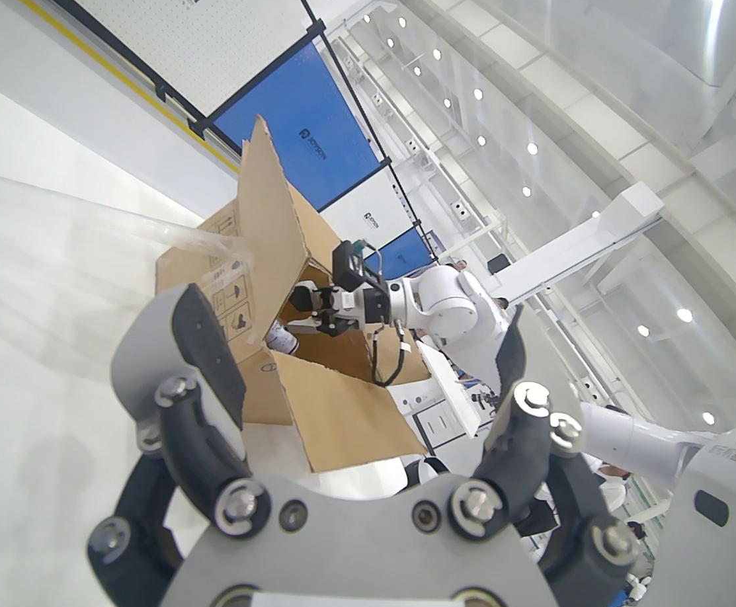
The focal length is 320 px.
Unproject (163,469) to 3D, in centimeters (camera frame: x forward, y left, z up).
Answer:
(7.6, 5.1, -4.2)

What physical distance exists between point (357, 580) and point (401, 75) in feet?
28.507

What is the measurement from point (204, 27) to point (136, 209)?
6.880 ft

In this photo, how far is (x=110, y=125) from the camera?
1448mm

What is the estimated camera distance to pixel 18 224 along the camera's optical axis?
299 millimetres

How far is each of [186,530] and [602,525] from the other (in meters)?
0.366

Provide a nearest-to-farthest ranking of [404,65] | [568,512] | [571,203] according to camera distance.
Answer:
[568,512] → [571,203] → [404,65]

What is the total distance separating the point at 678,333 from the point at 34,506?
7463mm

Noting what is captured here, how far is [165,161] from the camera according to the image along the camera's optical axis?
173.2 cm

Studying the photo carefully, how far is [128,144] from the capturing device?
4.959 ft

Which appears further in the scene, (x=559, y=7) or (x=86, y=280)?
(x=559, y=7)

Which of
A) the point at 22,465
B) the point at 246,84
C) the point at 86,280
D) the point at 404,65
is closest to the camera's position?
the point at 22,465

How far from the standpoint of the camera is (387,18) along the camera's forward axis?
6590 millimetres

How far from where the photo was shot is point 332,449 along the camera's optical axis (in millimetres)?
276

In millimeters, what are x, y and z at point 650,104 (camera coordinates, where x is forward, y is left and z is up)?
(4262, -4145, 2919)

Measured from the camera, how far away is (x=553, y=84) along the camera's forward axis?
4.992m

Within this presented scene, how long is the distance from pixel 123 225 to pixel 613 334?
809.5 cm

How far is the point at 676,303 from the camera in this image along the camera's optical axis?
499.6 cm

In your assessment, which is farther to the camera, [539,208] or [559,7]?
[539,208]

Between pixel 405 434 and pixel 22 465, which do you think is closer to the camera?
pixel 22 465

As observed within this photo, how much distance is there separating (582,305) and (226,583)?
814.7 centimetres

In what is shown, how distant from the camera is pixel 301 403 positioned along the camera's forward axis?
28.3 cm

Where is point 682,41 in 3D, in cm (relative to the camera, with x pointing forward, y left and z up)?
(342.5, -400.1, 330.6)
